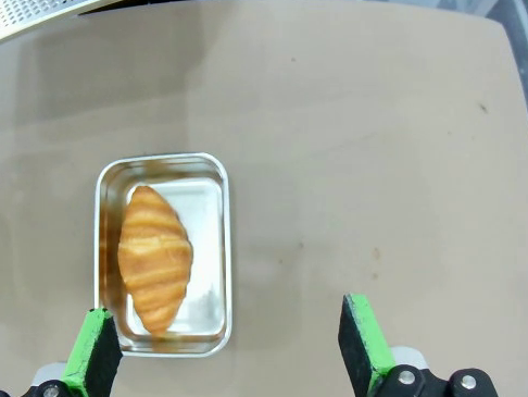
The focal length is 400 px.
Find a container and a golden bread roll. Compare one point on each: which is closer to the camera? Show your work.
Container: pixel (191, 182), depth ≈ 40.5 cm
Golden bread roll: pixel (154, 250), depth ≈ 35.6 cm
Comparison: 35.6 < 40.5
Closer to the camera: golden bread roll
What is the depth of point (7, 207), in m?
0.44
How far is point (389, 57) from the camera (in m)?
0.40
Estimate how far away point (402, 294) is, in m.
0.37
